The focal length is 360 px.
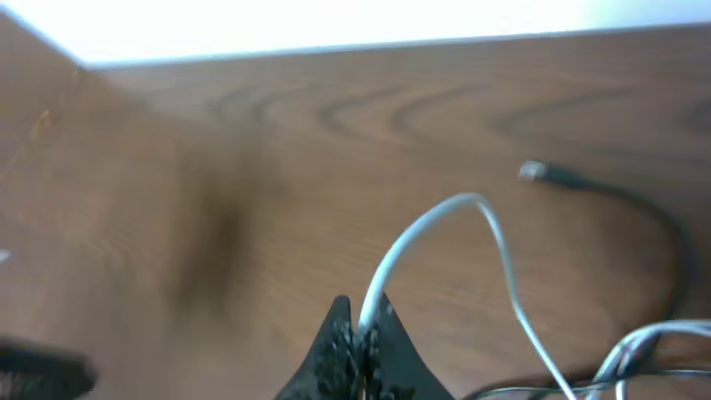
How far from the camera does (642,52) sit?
0.300 meters

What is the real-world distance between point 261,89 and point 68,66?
1.985 feet

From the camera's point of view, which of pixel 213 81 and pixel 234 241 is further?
pixel 213 81

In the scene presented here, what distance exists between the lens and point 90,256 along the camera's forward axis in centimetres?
49.8

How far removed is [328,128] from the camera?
1.352ft

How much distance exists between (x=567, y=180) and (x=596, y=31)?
153 millimetres

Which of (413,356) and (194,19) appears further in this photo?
(194,19)

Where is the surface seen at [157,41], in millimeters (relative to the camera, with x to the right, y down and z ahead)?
(-332, -267, 609)

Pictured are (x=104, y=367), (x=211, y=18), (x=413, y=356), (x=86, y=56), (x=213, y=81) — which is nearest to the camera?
(x=413, y=356)

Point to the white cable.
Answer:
[430, 217]

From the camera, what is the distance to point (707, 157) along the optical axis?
252 millimetres

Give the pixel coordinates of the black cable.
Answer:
[606, 190]

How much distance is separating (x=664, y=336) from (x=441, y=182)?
0.184m

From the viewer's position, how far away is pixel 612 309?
0.782 ft

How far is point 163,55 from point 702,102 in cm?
73.3

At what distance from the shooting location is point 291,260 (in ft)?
1.174

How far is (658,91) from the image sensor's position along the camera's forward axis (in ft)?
0.927

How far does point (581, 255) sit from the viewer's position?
258mm

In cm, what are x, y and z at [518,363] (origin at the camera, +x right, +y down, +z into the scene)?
(11.5, 11.4, 24.7)
